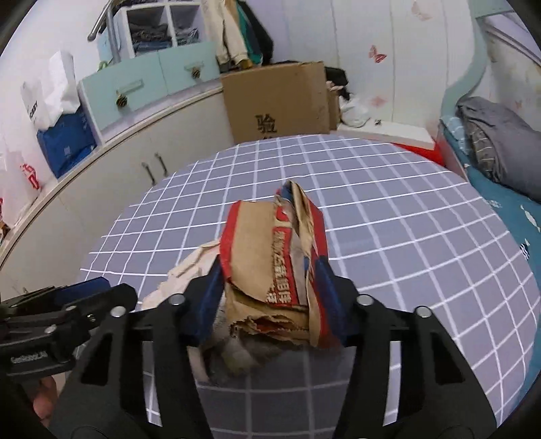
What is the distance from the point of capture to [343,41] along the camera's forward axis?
39.78 inches

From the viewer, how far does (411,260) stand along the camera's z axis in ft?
0.480

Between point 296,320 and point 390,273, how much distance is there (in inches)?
3.83

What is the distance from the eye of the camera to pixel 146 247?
8.40 inches

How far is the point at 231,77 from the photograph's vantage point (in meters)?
0.848

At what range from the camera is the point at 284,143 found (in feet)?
1.184

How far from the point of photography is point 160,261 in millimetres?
193

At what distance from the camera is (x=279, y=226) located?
121 millimetres

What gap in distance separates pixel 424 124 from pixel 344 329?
1.626 metres

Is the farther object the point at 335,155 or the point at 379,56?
the point at 379,56

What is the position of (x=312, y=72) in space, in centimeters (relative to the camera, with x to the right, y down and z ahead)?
(18.6, -61.1, 78.3)

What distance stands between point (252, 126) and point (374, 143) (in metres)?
0.789

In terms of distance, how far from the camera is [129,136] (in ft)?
1.969

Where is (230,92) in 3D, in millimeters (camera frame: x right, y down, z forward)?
(-200, -572, 908)

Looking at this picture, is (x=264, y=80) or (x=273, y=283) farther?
(x=264, y=80)

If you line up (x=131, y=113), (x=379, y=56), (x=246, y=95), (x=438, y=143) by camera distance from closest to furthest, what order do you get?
(x=131, y=113) < (x=246, y=95) < (x=379, y=56) < (x=438, y=143)

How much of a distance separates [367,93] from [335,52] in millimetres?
361
